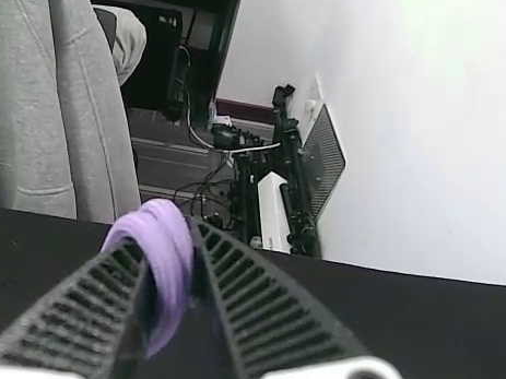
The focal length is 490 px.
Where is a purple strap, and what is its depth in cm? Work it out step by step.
Pixel: (156, 225)
Opposite edges: (133, 212), (180, 321)
Apparent size = √((180 - 133)² + (321 - 212)²) = 119 px
Actual size ≈ 2.9 cm
Depth = focal length · actual size / apparent size = 490 · 2.9 / 119 = 11.9 cm
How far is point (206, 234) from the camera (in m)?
0.127
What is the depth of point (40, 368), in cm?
8.4
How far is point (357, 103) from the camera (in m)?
1.250
